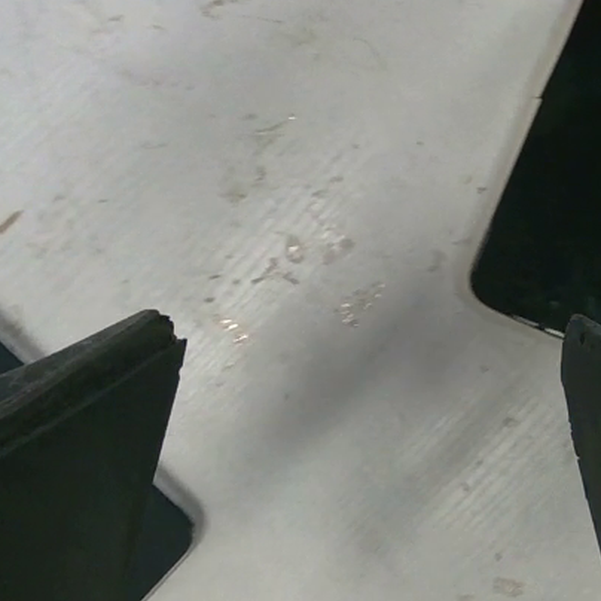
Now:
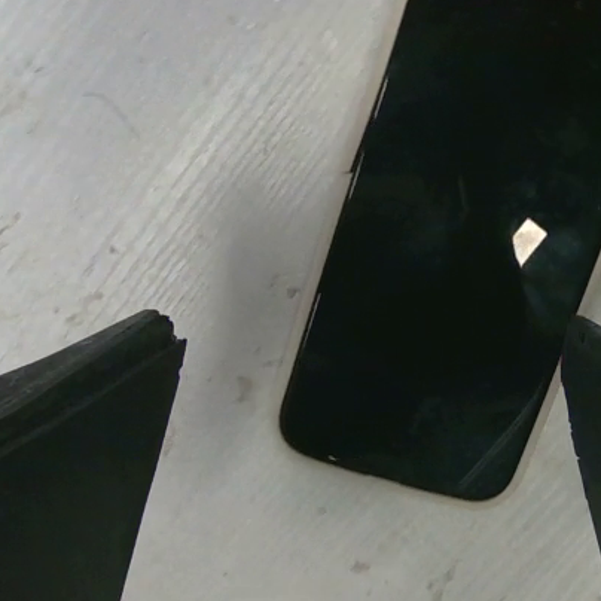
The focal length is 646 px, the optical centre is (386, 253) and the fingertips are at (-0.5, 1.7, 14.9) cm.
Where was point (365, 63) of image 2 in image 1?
[547, 37]
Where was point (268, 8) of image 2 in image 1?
out of view
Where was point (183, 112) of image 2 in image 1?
[419, 57]
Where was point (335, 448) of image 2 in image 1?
[507, 305]
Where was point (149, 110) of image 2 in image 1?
[396, 53]
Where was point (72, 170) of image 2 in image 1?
[336, 88]
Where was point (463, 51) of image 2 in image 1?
out of view
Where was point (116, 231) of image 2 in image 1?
[360, 133]
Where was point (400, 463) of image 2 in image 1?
[554, 319]
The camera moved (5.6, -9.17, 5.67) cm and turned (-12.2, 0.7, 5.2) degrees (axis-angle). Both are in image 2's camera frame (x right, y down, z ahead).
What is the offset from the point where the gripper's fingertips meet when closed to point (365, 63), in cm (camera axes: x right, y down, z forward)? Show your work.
Match in image 1: (547, 37)
Lens distortion: small
Without the rotation = (547, 37) rotated by (12.2, -0.7, -5.2) degrees = (526, -145)
Parallax in y = -145 - 63 = -208 px
Pixels from centre = -145 - 253 = -398 px
Depth = (focal length * move down - pixels from centre * move ahead) / parallax = (646 * (-9.17) - (-398) * 5.67) / (-208) = (-5923.82 - (-2256.66)) / (-208) = -3667.16 / (-208) = 17.6 cm
Right of the camera = (x - centre x) * depth / focal length = (365 - 386) * 17.6 / 646 = -0.6 cm
Down from the camera = (y - centre y) * depth / focal length = (63 - 253) * 17.6 / 646 = -5.2 cm
Offset = (right, down, depth) - fingertips = (-0.6, -5.2, 17.6) - (-0.5, 1.7, 14.9) = (-0.1, -6.9, 2.7) cm
Between the fingers? no
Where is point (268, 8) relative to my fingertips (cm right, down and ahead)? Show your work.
Match in image 1: out of view, so can't triangulate
Depth ≈ 17.2 cm
Right of the camera = (x - centre x) * depth / focal length = (268 - 386) * 17.2 / 646 = -3.1 cm
Down from the camera = (y - centre y) * depth / focal length = (8 - 253) * 17.2 / 646 = -6.5 cm
Offset = (right, down, depth) - fingertips = (-3.1, -6.5, 17.2) - (-0.5, 1.7, 14.9) = (-2.6, -8.2, 2.3) cm
Between the fingers? no
